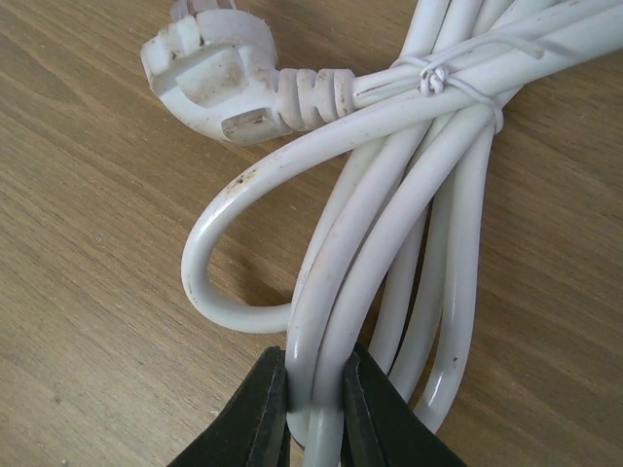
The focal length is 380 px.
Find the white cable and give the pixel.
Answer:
(389, 243)

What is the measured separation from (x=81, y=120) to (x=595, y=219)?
0.159m

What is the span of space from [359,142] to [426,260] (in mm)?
36

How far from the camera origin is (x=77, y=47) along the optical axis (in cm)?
13.1

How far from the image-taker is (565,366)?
0.095 meters

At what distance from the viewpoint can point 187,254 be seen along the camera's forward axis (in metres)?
0.093

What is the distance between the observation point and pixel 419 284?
10.2 centimetres

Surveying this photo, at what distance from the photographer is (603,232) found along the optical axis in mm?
97

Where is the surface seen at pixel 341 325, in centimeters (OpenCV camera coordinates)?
(0.6, 1.9, 7.8)

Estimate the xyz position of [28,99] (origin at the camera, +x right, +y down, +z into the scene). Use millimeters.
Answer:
(-101, -48, 133)

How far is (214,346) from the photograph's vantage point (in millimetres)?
113

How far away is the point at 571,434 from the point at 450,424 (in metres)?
0.029

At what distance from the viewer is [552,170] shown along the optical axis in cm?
10.0

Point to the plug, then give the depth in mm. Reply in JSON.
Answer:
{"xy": [208, 83], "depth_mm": 89}

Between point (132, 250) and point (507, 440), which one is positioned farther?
point (132, 250)

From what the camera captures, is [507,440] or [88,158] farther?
[88,158]

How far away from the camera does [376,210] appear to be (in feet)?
0.266

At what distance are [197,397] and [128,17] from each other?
127 mm

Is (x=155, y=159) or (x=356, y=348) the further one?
(x=155, y=159)
